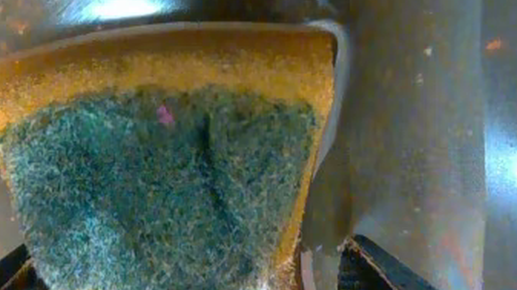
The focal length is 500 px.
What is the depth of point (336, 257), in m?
0.102
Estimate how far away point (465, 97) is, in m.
0.089
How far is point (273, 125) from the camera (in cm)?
7.2
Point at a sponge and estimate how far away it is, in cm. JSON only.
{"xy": [152, 128], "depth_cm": 7.2}
